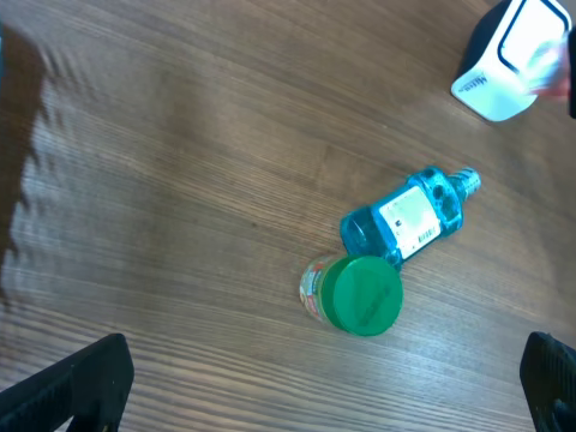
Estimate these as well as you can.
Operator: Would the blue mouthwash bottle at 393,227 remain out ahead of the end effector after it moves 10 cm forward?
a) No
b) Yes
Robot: b) Yes
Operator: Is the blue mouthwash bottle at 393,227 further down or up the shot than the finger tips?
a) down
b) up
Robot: b) up
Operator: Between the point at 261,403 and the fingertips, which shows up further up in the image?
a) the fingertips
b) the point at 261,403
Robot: a) the fingertips
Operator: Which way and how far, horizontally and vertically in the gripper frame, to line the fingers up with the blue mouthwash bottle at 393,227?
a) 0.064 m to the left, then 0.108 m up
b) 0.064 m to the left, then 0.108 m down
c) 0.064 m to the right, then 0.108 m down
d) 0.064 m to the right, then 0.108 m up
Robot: c) 0.064 m to the right, then 0.108 m down
